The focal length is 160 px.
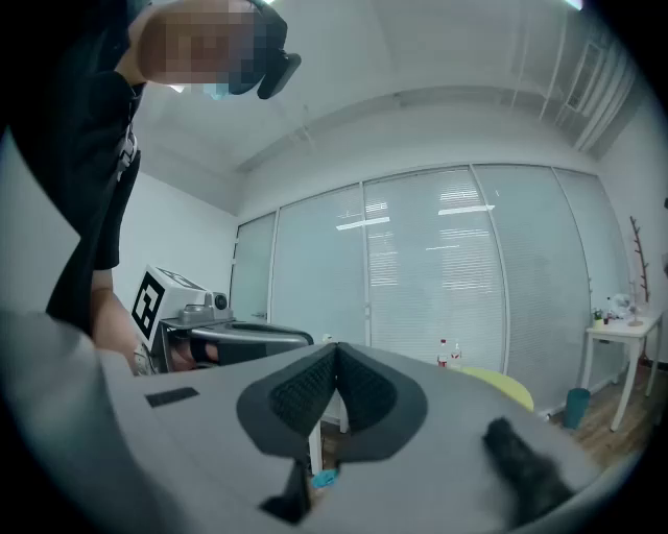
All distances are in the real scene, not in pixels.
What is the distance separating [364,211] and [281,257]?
1071mm

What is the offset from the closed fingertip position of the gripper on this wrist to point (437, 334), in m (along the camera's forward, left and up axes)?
(0.931, -0.800, -0.475)

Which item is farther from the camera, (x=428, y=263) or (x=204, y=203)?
(x=204, y=203)

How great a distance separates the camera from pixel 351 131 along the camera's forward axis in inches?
68.80

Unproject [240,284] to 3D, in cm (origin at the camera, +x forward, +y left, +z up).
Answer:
(208.0, 137.2, -26.3)

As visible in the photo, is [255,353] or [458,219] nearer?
[255,353]

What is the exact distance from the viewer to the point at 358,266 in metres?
1.39

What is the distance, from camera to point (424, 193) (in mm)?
1271

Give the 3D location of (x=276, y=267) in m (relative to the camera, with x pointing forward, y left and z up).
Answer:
(1.811, 0.704, -0.017)

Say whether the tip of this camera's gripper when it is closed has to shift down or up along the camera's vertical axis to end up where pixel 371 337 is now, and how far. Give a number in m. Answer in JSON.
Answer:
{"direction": "down", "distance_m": 0.548}

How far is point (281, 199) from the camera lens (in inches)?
79.43

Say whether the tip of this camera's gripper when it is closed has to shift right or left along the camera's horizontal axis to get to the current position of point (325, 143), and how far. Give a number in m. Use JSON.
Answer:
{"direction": "left", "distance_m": 0.135}

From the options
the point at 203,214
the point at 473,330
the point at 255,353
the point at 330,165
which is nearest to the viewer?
the point at 255,353

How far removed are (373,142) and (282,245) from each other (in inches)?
65.59

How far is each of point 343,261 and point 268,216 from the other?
1359 mm

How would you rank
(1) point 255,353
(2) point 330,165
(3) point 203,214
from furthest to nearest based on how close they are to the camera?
(3) point 203,214 → (2) point 330,165 → (1) point 255,353

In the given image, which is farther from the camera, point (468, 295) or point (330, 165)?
point (330, 165)

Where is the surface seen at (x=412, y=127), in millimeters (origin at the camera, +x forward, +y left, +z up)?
(1385, -913, 1631)

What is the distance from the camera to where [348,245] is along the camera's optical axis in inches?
57.95

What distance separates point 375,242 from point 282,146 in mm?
2333

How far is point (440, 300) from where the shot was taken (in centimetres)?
107.7

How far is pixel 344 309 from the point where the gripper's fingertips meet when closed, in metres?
1.31

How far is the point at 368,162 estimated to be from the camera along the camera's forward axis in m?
1.54

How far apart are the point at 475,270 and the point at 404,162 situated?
122.8 cm

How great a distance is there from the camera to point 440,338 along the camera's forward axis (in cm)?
102.0

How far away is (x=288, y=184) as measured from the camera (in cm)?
202.9

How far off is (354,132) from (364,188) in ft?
3.24
